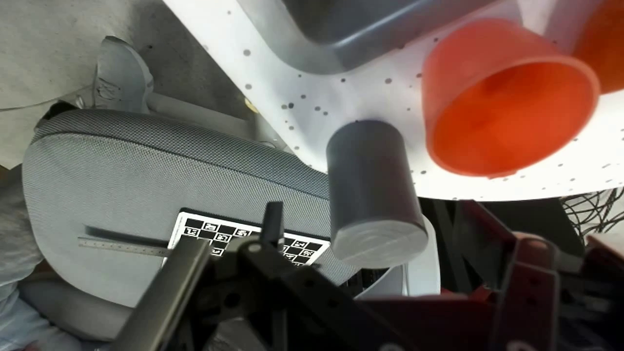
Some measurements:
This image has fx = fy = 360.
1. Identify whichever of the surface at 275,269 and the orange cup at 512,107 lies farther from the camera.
orange cup at 512,107
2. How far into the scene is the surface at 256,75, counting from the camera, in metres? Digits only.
0.166
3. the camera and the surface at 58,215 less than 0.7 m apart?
Yes
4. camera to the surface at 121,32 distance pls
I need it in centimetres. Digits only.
73.7
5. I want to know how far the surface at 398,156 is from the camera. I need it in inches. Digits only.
6.9
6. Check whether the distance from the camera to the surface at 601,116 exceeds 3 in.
Yes
